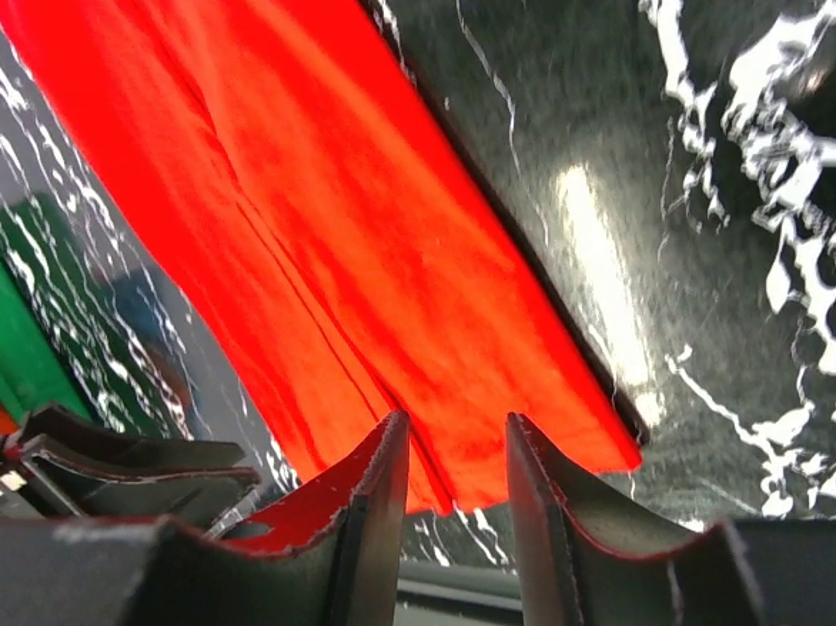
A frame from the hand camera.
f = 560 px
<question>Please estimate how far the red cloth seen at x=258, y=136 lies ahead of the gripper tips along its pointing axis. In metres, please. Round it. Number only.</question>
<answer>0.17</answer>
<question>What's the horizontal offset of the red cloth seen at x=258, y=136 from the tool tip in this view? In metres, please. Round it. Number only. Count right as positive.</question>
<answer>-0.09</answer>
